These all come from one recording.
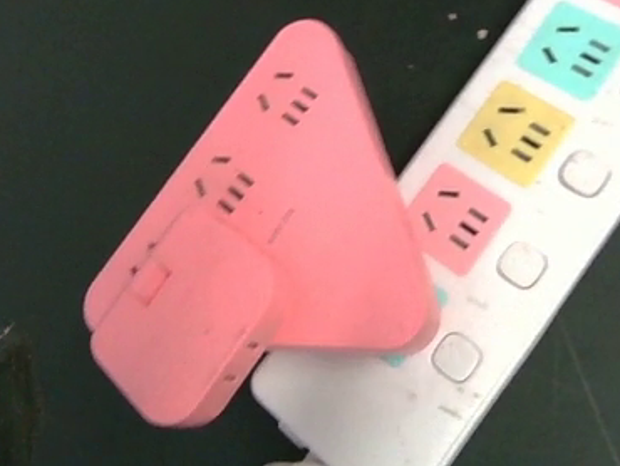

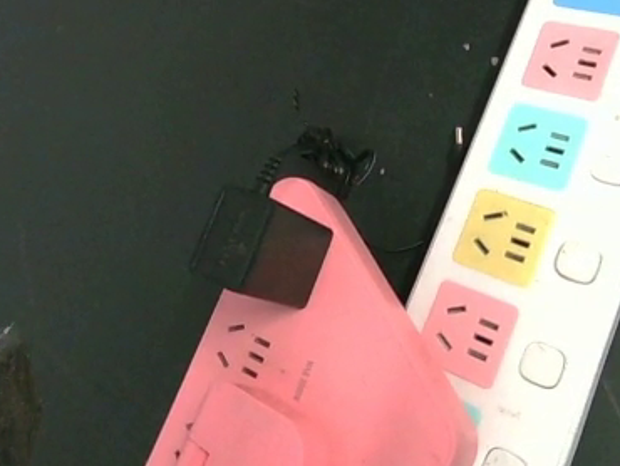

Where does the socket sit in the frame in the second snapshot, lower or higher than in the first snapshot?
lower
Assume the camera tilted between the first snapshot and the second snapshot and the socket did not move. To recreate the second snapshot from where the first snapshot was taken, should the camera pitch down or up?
up
